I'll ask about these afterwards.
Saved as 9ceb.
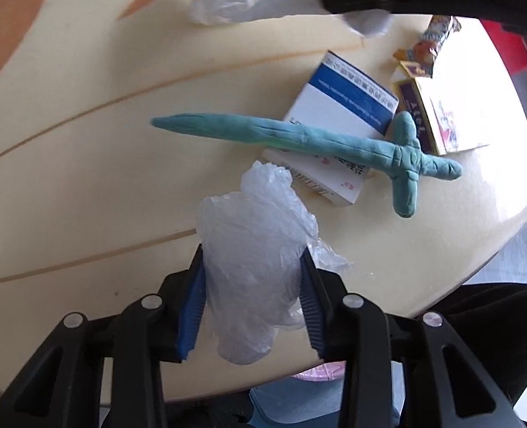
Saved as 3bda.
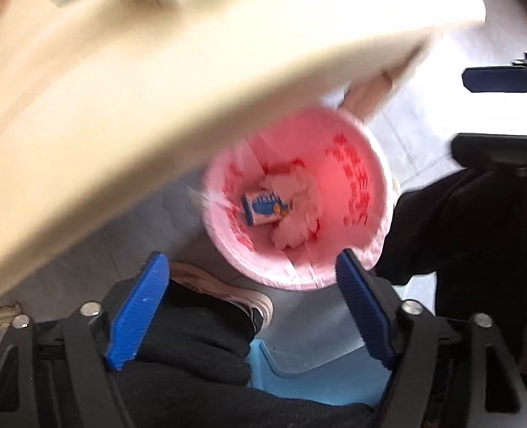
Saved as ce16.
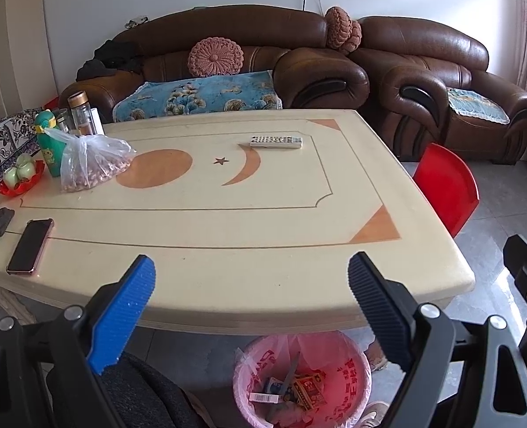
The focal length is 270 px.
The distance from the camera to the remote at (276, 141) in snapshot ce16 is 71 centimeters.
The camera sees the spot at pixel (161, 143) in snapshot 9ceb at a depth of 16 centimeters.
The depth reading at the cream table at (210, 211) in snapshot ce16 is 52 centimeters.
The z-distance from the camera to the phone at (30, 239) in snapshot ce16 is 43 centimeters.
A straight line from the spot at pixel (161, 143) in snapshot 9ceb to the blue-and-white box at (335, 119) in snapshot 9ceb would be 11 centimeters long.
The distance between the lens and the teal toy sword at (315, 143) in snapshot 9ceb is 14 centimeters.
